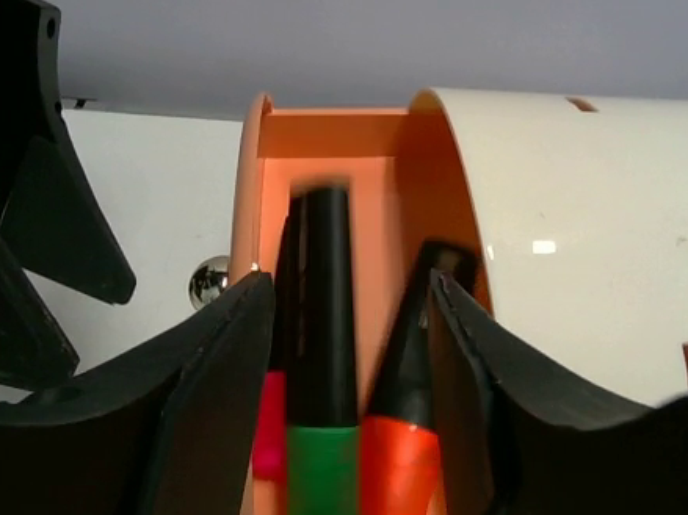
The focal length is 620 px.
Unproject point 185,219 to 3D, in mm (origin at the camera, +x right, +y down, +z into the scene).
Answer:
(-126, -31, 497)

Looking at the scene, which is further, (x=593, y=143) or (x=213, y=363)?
(x=593, y=143)

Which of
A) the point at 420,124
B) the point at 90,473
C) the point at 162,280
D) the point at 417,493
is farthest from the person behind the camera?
the point at 162,280

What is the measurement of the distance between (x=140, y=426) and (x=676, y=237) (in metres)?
0.164

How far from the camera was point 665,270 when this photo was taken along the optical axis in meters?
0.172

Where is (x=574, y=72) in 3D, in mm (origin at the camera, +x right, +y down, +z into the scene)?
(218, -175, 559)

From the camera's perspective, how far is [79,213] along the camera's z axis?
24.7 cm

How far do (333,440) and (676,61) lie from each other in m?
0.535

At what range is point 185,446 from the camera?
85mm

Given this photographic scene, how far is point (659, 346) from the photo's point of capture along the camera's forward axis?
0.536 ft

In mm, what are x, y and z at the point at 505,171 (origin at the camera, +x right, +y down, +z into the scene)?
(50, -27, 188)

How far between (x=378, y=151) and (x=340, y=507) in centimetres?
16.9

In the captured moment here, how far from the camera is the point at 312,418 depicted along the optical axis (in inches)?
7.07

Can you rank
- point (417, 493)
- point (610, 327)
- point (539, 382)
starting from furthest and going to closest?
1. point (417, 493)
2. point (610, 327)
3. point (539, 382)

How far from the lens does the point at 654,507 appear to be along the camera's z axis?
38mm

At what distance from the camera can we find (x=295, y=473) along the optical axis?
176 millimetres

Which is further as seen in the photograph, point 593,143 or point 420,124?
point 420,124

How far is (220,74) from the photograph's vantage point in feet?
1.921

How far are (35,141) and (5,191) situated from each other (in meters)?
0.024

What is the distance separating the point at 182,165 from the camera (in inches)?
20.94

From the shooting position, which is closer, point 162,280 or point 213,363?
point 213,363

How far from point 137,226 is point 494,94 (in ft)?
1.125

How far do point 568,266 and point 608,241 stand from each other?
0.017 metres
